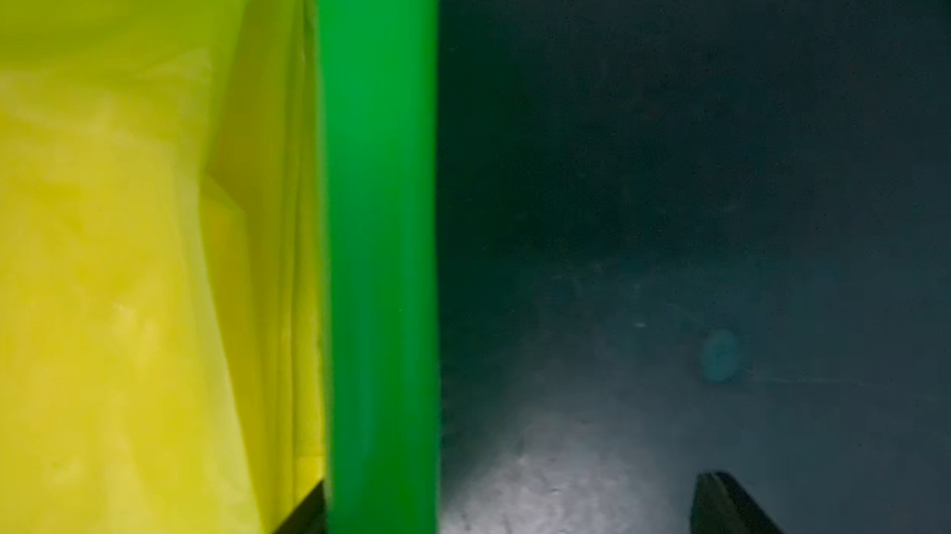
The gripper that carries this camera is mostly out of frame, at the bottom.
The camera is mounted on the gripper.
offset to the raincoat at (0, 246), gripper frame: 5 in to the left, 1 in up and 2 in forward
